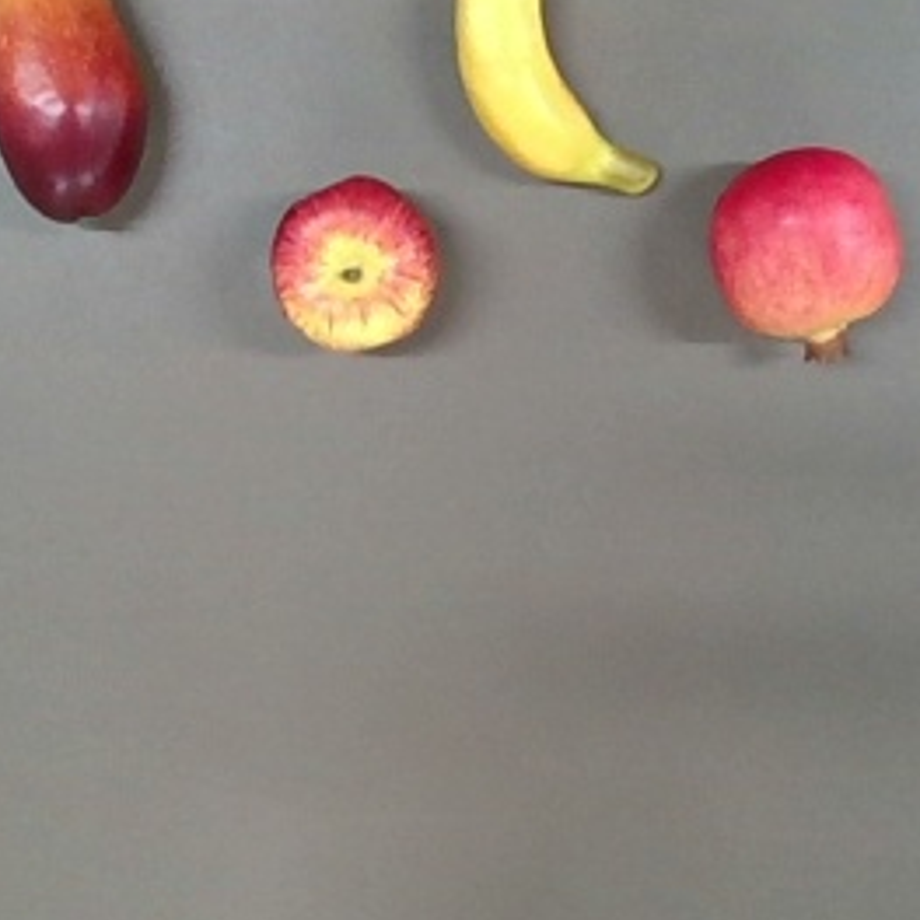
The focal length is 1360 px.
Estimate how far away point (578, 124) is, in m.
0.572
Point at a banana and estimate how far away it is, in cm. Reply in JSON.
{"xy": [529, 113], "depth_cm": 56.3}
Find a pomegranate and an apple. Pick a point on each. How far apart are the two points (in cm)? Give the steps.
Pomegranate: pixel (802, 218), depth ≈ 53.2 cm
Apple: pixel (351, 250), depth ≈ 55.0 cm
Offset in the image plane ≈ 17.8 cm
Depth offset = 55.0 - 53.2 = 1.8 cm
Total distance = √(offset in the image plane² + depth offset²) = √(17.8² + 1.8²) = 17.9 cm
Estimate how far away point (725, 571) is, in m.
0.629
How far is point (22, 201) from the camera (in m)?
0.615
